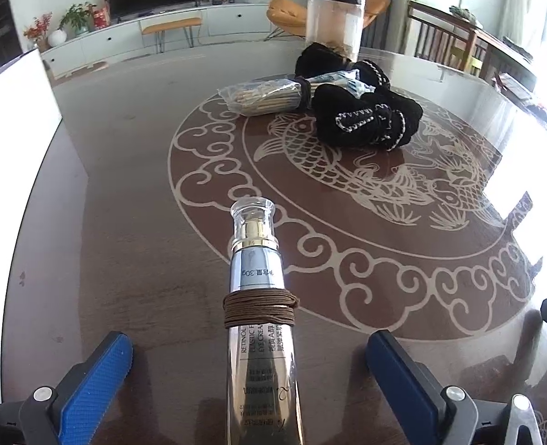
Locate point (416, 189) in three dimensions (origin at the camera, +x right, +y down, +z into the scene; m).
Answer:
(0.105, -0.027, 0.188)

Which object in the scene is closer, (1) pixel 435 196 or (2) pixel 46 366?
(2) pixel 46 366

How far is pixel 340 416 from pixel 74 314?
13.6cm

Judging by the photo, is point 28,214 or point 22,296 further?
point 28,214

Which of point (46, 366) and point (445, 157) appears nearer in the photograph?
point (46, 366)

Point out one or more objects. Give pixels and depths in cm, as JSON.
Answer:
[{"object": "gold cream tube", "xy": [262, 375], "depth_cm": 7.6}, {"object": "glossy brown counter", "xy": [127, 256], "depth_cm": 13.6}]

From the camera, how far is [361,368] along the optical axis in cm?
10.7

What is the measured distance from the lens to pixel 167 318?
0.12 meters

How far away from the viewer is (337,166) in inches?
7.65

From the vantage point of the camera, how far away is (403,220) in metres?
0.17

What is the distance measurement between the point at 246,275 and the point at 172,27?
252.6 cm

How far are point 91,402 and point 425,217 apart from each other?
20.2 centimetres

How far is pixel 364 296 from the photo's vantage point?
0.13 meters

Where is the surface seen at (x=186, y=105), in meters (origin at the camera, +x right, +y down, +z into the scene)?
(-0.081, -0.116, 0.248)

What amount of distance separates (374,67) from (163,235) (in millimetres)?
273

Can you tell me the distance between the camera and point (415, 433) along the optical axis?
0.06 metres

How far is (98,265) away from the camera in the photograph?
0.13m

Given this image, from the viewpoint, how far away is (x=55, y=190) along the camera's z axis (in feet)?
0.55
